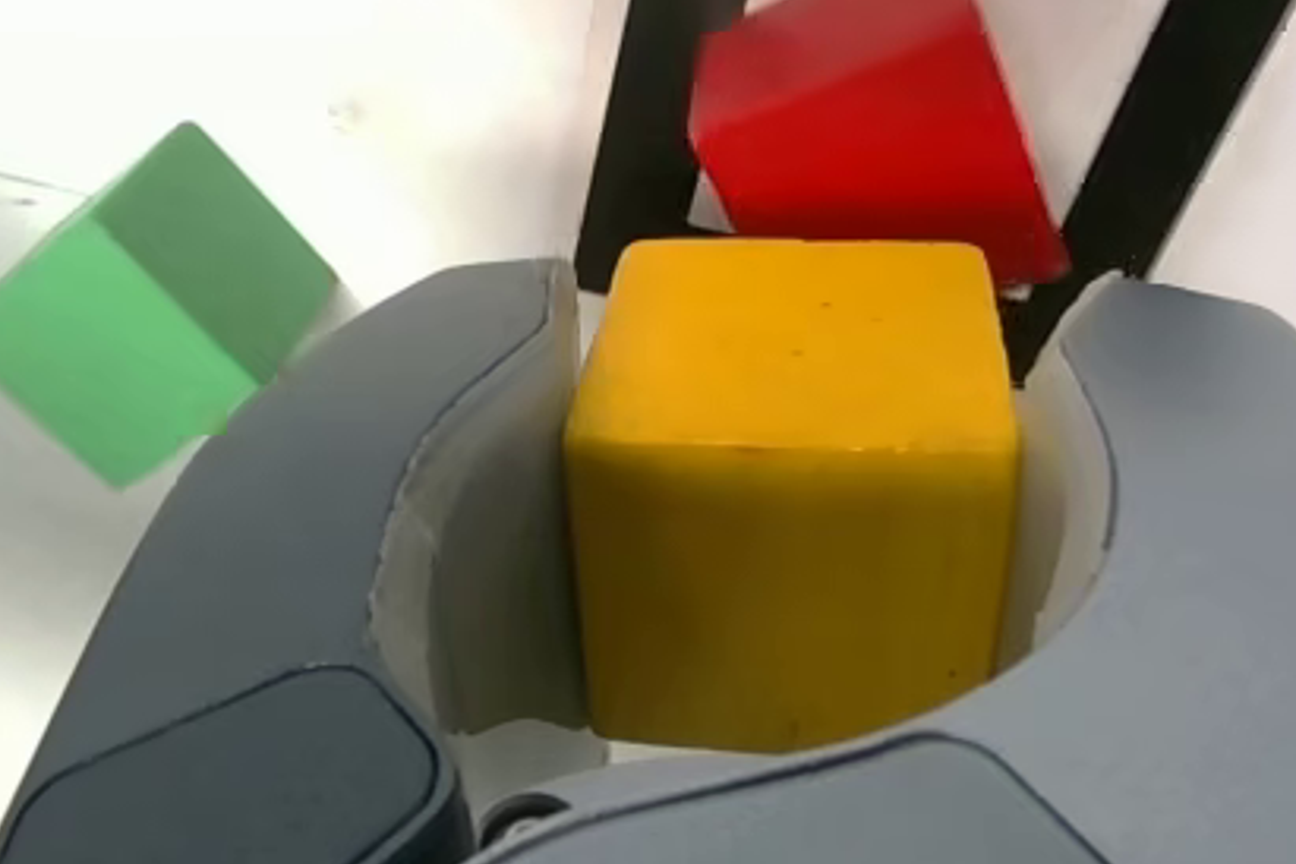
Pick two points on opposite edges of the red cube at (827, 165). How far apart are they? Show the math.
Physical span ≈ 3.9 cm
Endpoints: (723, 203), (1008, 101)
Apparent span = √((1008 - 723)² + (203 - 101)²) = 303 px
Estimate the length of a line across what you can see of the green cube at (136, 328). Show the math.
Physical span ≈ 5.5 cm
Endpoints: (40, 424), (266, 199)
Apparent span = √((266 - 40)² + (424 - 199)²) = 319 px
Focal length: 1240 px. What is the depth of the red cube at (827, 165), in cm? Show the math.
Distance = focal length × physical span / apparent span = 1240 × 3.9 / 303 = 16.0 cm
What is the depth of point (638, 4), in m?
0.20
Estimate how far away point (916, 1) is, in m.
0.17
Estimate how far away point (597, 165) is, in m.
0.21
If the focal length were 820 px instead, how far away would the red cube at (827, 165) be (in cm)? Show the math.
Distance = focal length × physical span / apparent span = 820 × 3.9 / 303 = 10.6 cm
